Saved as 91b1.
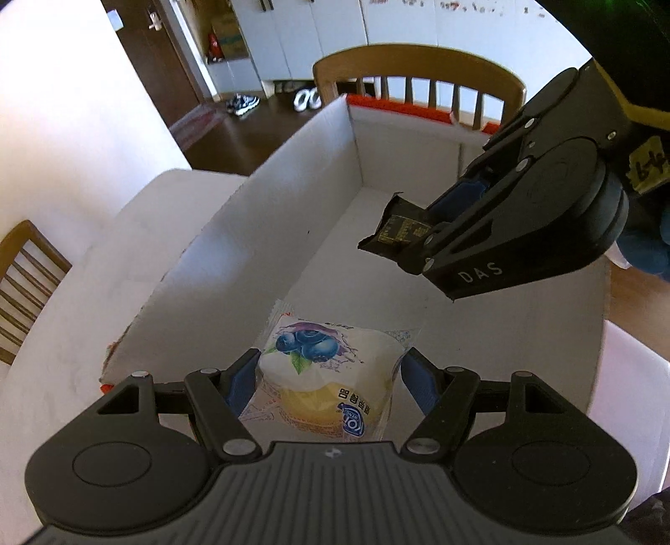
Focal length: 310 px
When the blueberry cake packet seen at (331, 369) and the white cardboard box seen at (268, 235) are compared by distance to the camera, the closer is the blueberry cake packet.
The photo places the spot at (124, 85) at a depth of 72.8 cm.
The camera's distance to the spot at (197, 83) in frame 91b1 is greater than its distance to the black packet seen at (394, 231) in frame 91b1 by 205.3 cm.
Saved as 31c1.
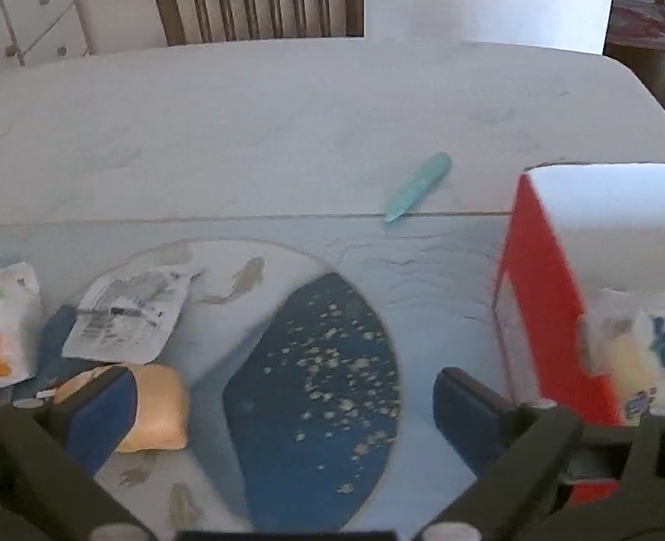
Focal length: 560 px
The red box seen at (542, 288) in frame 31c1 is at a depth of 25.3 cm.
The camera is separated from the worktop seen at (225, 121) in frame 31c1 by 49.4 cm.
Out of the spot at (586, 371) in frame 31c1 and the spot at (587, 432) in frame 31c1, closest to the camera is the spot at (587, 432) in frame 31c1.
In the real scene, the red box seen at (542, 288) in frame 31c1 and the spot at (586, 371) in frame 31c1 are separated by 5.9 cm, point to point.
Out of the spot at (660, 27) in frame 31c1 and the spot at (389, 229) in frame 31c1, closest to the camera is the spot at (389, 229) in frame 31c1.
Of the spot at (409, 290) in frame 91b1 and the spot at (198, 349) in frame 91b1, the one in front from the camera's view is the spot at (198, 349) in frame 91b1.
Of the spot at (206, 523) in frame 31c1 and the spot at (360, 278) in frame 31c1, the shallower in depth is the spot at (206, 523) in frame 31c1.
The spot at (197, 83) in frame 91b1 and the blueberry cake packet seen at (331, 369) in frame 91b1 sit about 301.8 cm from each other.
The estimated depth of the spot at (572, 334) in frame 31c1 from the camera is 21.9 cm.
